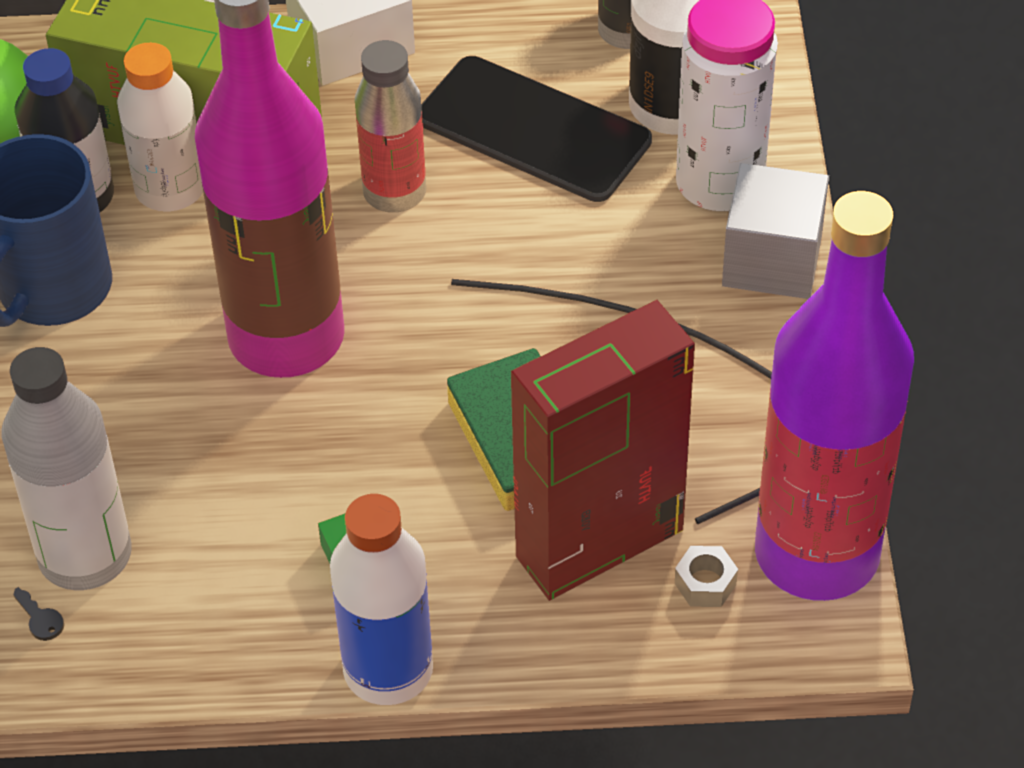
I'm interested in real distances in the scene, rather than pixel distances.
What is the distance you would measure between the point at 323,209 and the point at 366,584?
263 mm

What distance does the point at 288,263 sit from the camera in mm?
1553

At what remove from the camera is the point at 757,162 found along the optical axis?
1687 millimetres

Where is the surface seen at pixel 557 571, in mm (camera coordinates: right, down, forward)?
(27, 110, 1508)

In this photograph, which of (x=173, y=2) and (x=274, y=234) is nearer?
(x=274, y=234)

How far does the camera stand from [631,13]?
171.7 centimetres

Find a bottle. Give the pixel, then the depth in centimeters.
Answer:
(835, 418), 138.7 centimeters

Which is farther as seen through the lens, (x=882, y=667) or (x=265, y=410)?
(x=265, y=410)

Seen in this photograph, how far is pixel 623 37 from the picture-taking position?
5.930 ft

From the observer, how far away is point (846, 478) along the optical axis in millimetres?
1429

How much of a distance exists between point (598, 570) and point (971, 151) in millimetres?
1555

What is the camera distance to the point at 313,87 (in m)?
1.741

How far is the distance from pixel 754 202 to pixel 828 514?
0.883 feet

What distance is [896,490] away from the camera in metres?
2.668

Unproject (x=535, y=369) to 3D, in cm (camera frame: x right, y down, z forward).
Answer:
(1.3, -0.8, 140.6)

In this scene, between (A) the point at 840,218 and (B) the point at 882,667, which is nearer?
(A) the point at 840,218

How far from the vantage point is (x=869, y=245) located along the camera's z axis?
51.57 inches

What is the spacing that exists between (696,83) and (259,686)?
0.472 meters

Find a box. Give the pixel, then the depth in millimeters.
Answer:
(601, 448), 1439 millimeters
